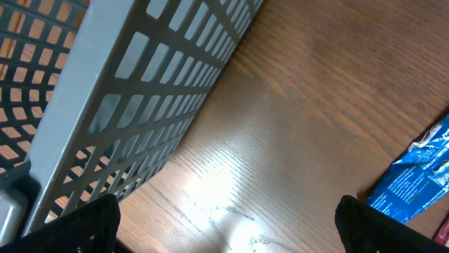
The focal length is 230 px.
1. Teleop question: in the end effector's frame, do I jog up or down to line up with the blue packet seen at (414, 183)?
Down.
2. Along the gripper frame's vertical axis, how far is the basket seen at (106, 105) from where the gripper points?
0.030 meters up.
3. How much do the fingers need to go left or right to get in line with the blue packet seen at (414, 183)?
0.230 meters to the right.
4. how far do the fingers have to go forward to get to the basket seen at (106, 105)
Roughly 0.040 meters.
